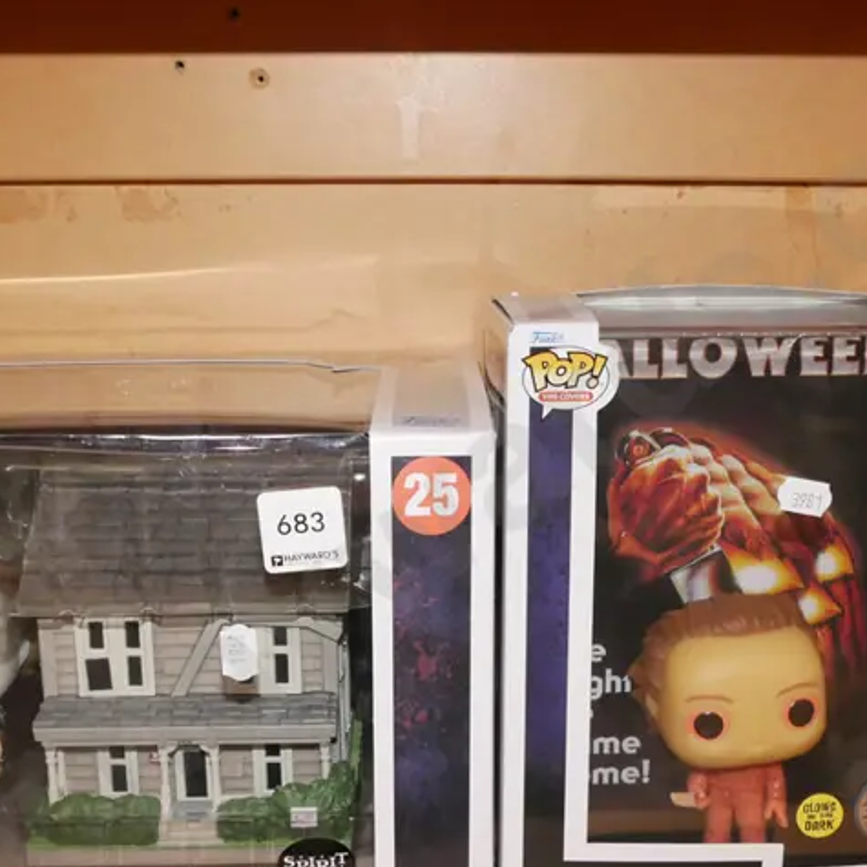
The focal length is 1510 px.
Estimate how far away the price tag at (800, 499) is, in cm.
53.5
